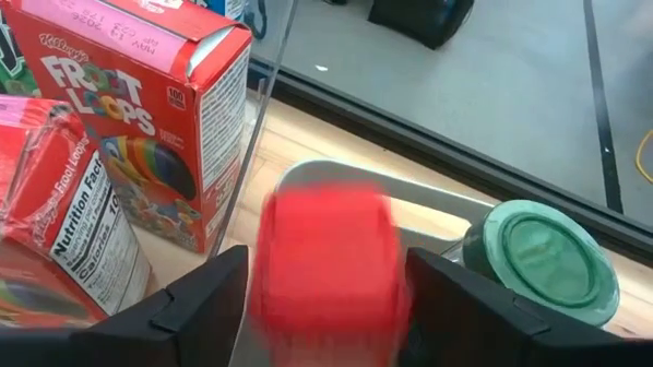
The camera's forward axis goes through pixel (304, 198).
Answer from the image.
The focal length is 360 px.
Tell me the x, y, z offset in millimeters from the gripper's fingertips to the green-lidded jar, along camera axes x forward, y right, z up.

6, 69, -1

